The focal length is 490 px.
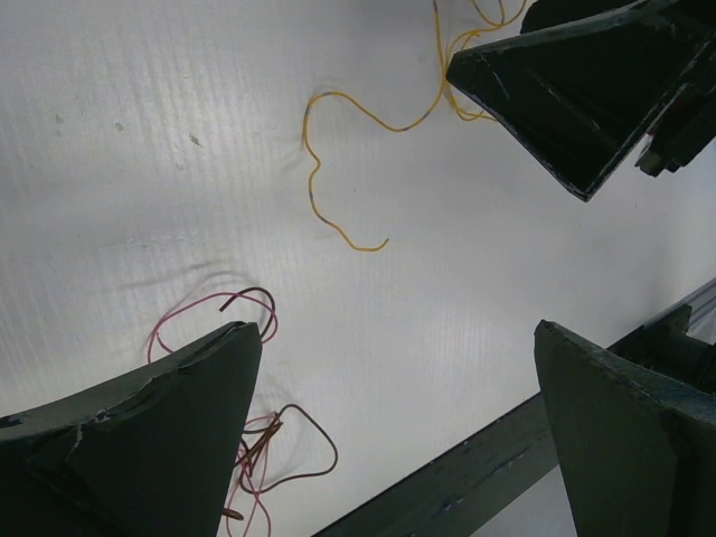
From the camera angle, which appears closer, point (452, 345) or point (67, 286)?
point (67, 286)

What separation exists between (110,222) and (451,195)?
7.99 inches

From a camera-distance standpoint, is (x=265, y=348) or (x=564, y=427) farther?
(x=265, y=348)

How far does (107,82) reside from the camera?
0.199 m

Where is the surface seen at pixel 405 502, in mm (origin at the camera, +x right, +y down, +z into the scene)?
(39, 195, 401)

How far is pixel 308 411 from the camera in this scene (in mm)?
309

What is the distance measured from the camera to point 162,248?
0.231 metres

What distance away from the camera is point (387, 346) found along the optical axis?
1.094 feet

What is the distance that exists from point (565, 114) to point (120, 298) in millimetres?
205

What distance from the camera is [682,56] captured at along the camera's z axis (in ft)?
0.474

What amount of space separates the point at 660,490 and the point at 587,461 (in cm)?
3.1

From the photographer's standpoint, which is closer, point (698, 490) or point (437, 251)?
point (698, 490)

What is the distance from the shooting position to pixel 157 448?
92 millimetres

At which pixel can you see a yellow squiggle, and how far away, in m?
(317, 168), 0.262 m

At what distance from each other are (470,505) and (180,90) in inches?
17.35

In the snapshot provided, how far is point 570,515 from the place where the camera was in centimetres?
64.8

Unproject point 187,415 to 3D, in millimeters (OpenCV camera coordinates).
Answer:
(-35, 30, 103)

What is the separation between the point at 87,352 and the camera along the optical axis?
22.6cm
